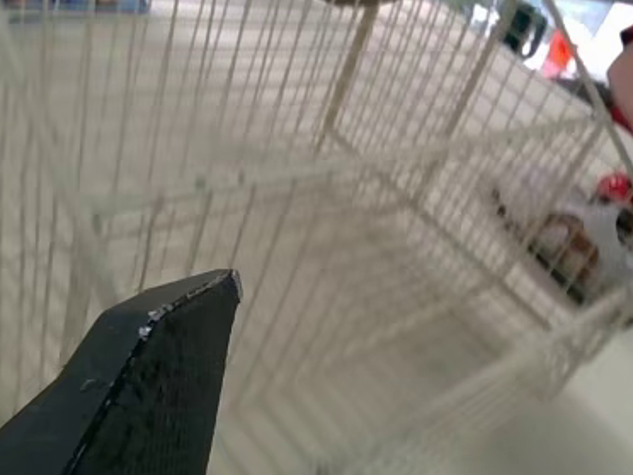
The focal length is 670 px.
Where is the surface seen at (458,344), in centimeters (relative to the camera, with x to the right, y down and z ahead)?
(7.6, 5.6, 35.0)

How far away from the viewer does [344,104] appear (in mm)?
444

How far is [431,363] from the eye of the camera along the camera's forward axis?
33.3 cm

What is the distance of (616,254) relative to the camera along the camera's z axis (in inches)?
14.95

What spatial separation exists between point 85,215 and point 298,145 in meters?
0.305

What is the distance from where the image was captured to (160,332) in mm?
77

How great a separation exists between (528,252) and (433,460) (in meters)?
0.182

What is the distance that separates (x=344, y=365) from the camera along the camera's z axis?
1.037ft

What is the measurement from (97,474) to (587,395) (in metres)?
0.339

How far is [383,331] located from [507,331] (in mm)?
79

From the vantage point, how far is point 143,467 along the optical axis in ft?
0.233

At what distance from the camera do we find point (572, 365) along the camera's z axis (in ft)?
1.057

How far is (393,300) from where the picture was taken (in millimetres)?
362

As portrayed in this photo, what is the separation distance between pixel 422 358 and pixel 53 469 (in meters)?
0.288

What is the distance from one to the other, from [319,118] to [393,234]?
0.318ft

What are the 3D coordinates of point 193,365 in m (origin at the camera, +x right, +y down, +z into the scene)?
(-0.015, 0.016, 0.085)

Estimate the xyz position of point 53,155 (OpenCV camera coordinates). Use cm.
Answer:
(-5.6, -1.8, 15.4)

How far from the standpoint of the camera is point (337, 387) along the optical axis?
305 millimetres
